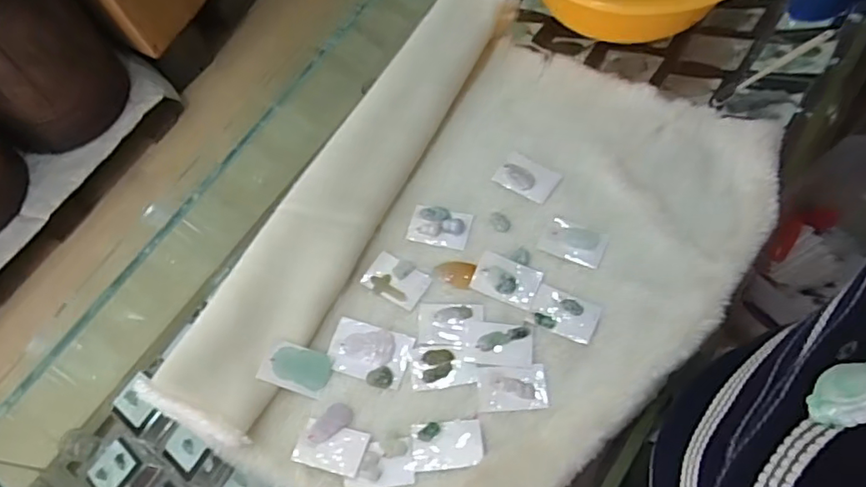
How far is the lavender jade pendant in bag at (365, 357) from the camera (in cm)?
57.5
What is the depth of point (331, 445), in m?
0.54
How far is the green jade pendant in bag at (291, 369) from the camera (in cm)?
56.7
